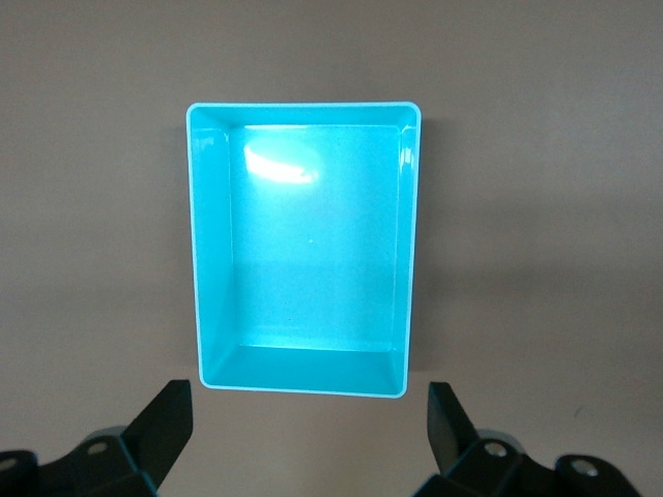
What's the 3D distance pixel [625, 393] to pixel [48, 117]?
roughly 85.6 cm
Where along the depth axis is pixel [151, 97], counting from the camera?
roughly 50.9 cm
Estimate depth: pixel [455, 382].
roughly 55.6 cm
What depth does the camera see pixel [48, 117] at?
roughly 52.3 cm
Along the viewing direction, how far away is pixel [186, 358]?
roughly 57.7 cm
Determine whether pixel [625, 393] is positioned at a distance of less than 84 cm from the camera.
yes
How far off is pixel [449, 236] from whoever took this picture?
roughly 51.8 cm
